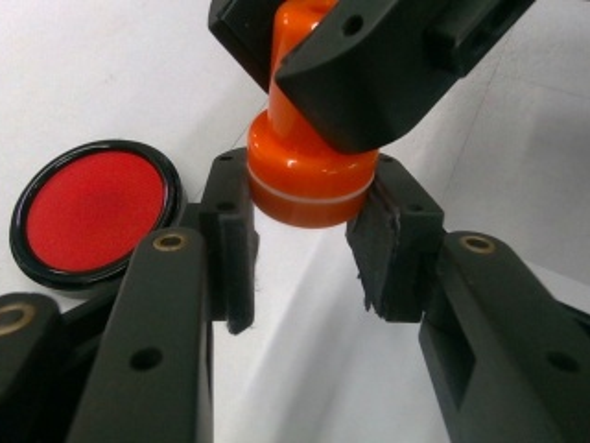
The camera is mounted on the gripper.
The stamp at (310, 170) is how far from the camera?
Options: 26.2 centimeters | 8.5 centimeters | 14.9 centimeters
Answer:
8.5 centimeters
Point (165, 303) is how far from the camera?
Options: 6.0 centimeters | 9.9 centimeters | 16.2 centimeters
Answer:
6.0 centimeters
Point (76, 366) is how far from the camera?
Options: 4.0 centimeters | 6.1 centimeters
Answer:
6.1 centimeters
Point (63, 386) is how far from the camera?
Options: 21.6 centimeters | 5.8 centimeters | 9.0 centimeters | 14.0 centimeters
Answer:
5.8 centimeters
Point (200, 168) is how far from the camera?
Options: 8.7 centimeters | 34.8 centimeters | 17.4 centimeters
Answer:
17.4 centimeters
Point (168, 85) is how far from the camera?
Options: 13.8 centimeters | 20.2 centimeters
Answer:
20.2 centimeters
